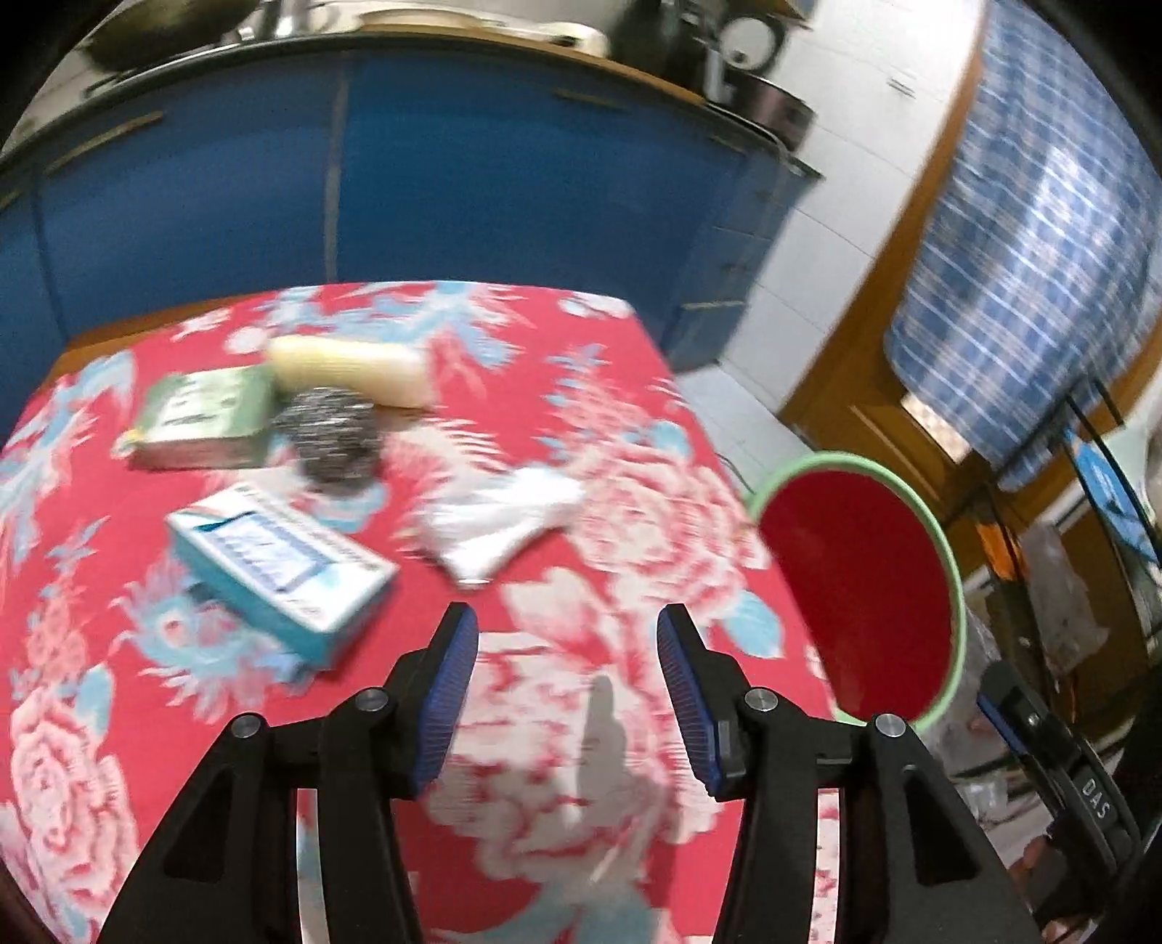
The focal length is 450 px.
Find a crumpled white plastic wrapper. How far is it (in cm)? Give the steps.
Location: (502, 520)
Opposite edges: (432, 558), (555, 468)
Size in the image = sqrt((555 - 432)**2 + (558 - 468)**2) = 152 px
Physical size ~ 6.7 cm
Distance = focal length * physical size / size in the image = 450 * 6.7 / 152 = 19.8 cm
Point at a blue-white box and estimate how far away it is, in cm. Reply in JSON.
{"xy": [279, 567], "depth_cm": 13.5}
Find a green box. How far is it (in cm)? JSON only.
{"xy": [203, 417], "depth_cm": 17.1}
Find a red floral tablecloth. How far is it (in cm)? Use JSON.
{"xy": [581, 523], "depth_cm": 22.1}
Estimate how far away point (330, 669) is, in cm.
14.8
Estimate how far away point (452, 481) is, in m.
0.22
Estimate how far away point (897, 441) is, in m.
1.10
